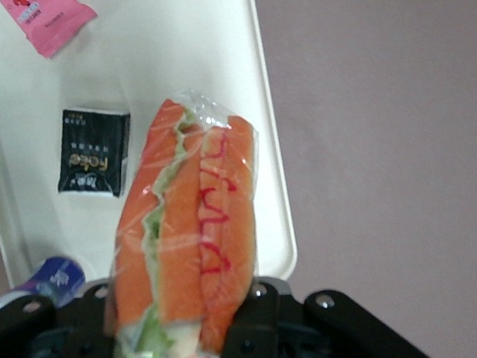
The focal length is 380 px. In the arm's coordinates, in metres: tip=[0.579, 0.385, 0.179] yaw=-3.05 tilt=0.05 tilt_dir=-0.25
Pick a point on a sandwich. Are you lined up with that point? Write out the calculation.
Sandwich: pixel (187, 225)
Where the gripper would land: (217, 163)
Gap right in the picture: about 0.004 m
Gap up in the picture: about 0.029 m (measured parallel to the ground, though from here the point appears below the landing spot)
Picture right, in the arm's axes = (cos(yaw), sin(yaw)) = (cos(-3.05), sin(-3.05)) = (-0.996, -0.091)
Picture up, in the arm's axes = (-sin(yaw), cos(yaw)) = (0.091, -0.996)
Move = gap right * picture right + gap up * picture up = 0.004 * (-0.996, -0.091) + 0.029 * (0.091, -0.996) = (-0.001, -0.029) m
New position = tip + move = (0.579, 0.385) + (-0.001, -0.029) = (0.578, 0.356) m
Distance to move = sqrt((-0.001)^2 + (-0.029)^2) = 0.029 m
Lined up (within 0.02 m)? 0.029 >= 0.02, so no
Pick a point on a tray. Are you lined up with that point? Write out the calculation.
Tray: pixel (173, 7)
Where the gripper would land: (217, 163)
Gap right in the picture: about -0.035 m
Gap up in the picture: about 0.137 m
Picture right, in the arm's axes = (cos(yaw), sin(yaw)) = (cos(-3.05), sin(-3.05)) = (-0.996, -0.091)
Picture up, in the arm's axes = (-sin(yaw), cos(yaw)) = (0.091, -0.996)
Move = gap right * picture right + gap up * picture up = -0.035 * (-0.996, -0.091) + 0.137 * (0.091, -0.996) = (0.047, -0.133) m
New position = tip + move = (0.579, 0.385) + (0.047, -0.133) = (0.626, 0.252) m
Distance to move = sqrt(0.047^2 + (-0.133)^2) = 0.141 m
Lined up (within 0.02 m)? 0.141 >= 0.02, so no
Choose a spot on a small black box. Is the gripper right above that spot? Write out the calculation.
Small black box: pixel (95, 152)
Where the gripper would land: (217, 163)
Gap right in the picture: about -0.100 m
Gap up in the picture: about 0.016 m
Picture right, in the arm's axes = (cos(yaw), sin(yaw)) = (cos(-3.05), sin(-3.05)) = (-0.996, -0.091)
Picture up, in the arm's axes = (-sin(yaw), cos(yaw)) = (0.091, -0.996)
Move = gap right * picture right + gap up * picture up = -0.100 * (-0.996, -0.091) + 0.016 * (0.091, -0.996) = (0.101, -0.007) m
New position = tip + move = (0.579, 0.385) + (0.101, -0.007) = (0.680, 0.378) m
Distance to move = sqrt(0.101^2 + (-0.007)^2) = 0.101 m
Lined up (within 0.02 m)? 0.101 >= 0.02, so no
